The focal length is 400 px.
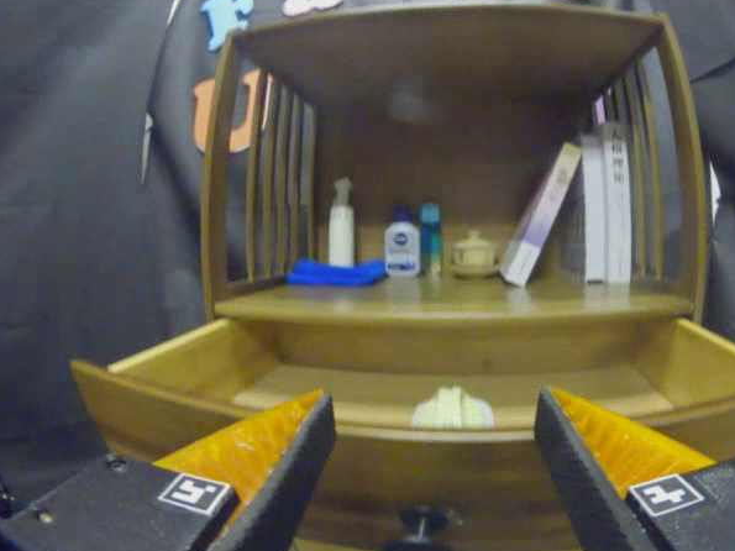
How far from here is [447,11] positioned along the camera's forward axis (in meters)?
0.349

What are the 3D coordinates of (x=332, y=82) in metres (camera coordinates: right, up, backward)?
(-0.071, 0.358, -0.581)

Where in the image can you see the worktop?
(451, 298)

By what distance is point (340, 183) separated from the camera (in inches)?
28.06

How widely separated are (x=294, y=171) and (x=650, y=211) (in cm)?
56.9

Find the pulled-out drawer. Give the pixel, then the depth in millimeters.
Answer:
(451, 462), 176 millimeters

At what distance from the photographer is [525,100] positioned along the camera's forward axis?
62.5cm

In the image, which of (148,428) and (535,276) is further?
(535,276)

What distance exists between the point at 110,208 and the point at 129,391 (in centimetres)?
106.1

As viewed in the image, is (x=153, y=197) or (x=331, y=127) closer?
(x=331, y=127)

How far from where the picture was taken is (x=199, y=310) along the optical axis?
1.218 m

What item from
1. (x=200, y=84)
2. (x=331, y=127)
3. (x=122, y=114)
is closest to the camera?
(x=331, y=127)

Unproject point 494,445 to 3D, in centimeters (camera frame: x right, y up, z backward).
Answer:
(5.6, -9.6, -16.8)

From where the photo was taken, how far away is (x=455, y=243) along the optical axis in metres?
0.708

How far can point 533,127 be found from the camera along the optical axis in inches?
25.32

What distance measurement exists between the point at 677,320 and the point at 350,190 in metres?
0.585

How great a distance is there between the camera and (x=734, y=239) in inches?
26.95

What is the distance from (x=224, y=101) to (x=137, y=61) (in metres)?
1.051

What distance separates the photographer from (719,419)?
136 mm
